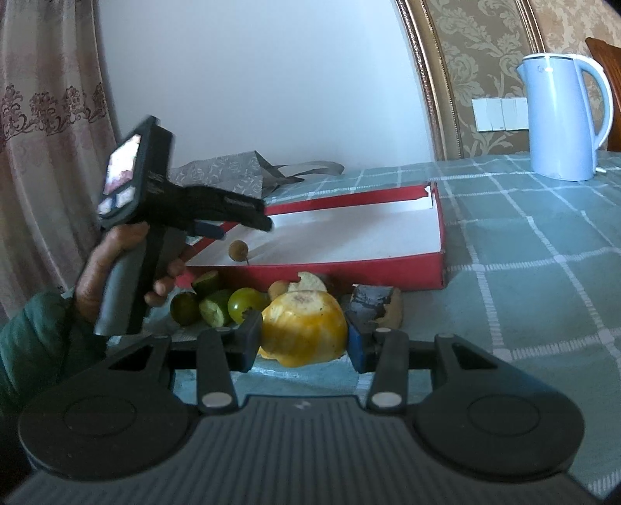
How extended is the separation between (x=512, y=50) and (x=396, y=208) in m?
0.639

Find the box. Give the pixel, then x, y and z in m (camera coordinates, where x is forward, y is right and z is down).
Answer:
(349, 267), at (0.235, 0.039, 0.017)

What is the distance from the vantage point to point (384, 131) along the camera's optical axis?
78.2cm

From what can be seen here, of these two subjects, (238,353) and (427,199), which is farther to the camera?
(427,199)

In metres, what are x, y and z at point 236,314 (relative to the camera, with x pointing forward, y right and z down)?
(0.233, -0.054, 0.057)

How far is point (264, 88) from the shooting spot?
2.729 ft

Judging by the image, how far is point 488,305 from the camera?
18.2 cm

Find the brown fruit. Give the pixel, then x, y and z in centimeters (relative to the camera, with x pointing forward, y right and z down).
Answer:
(238, 248), at (36.2, -7.9, 0.3)

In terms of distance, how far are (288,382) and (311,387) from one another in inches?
0.64

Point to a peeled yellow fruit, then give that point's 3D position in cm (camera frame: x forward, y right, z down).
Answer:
(305, 330), at (11.4, 0.2, 3.4)

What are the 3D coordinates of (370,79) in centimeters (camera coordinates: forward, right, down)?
(72.6, 20.0, -48.6)

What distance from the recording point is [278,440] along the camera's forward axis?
45 mm

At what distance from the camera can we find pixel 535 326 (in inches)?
5.74

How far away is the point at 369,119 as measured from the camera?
0.781 metres

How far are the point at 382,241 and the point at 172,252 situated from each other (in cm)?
22.1

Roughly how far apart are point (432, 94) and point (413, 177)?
10.89 inches

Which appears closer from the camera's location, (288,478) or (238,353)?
(288,478)

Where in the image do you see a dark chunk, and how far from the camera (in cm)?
(372, 306), 18.4 cm

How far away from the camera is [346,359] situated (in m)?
0.181

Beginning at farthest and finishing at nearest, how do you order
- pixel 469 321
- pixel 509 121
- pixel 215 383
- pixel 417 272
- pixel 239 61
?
1. pixel 239 61
2. pixel 509 121
3. pixel 417 272
4. pixel 469 321
5. pixel 215 383

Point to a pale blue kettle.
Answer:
(562, 116)

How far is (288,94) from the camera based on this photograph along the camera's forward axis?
81.9cm
